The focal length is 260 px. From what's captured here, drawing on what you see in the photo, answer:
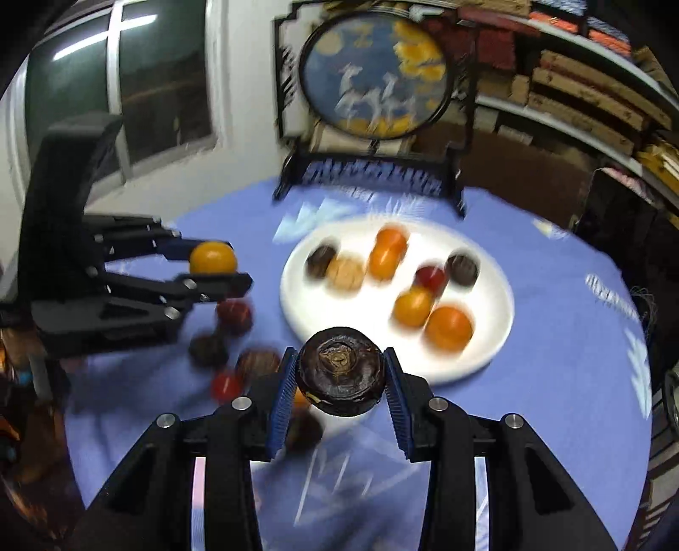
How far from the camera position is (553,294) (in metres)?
0.290

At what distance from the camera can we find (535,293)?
0.975ft

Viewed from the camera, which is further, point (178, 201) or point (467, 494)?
point (178, 201)

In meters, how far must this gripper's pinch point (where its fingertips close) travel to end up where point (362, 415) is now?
0.094

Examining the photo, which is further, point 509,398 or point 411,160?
point 411,160

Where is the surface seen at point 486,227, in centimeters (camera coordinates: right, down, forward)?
(28.2, -11.9, 44.0)

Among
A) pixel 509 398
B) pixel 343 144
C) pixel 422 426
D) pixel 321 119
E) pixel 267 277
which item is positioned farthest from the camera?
pixel 343 144

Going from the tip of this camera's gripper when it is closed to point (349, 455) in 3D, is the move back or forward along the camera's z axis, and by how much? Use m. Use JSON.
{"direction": "forward", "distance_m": 0.039}

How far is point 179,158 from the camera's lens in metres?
1.038

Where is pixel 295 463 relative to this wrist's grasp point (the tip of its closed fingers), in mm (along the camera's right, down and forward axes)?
(-36, 94, 33)

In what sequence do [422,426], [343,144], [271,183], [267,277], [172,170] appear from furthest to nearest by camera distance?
[343,144] > [172,170] > [271,183] > [267,277] > [422,426]

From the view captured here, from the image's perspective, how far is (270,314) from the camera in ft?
0.901

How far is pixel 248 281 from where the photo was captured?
0.171 m

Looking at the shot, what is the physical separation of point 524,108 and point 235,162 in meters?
1.459

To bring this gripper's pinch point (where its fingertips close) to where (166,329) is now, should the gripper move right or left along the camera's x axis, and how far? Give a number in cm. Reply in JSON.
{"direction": "left", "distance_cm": 8.3}

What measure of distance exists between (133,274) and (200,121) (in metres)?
1.182

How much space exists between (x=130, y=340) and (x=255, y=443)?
0.082 m

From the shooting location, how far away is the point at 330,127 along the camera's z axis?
18.01 inches

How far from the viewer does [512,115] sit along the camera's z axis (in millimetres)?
778

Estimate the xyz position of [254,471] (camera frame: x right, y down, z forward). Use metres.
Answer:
(-0.065, 0.138, 0.153)

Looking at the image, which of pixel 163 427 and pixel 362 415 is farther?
pixel 362 415

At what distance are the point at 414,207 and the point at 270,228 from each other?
0.283 meters

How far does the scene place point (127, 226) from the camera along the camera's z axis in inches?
5.53

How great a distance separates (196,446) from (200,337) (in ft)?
0.588

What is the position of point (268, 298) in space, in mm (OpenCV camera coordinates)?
(-84, 11, 295)

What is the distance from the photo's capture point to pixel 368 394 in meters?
0.102

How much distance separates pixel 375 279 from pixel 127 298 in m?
0.247
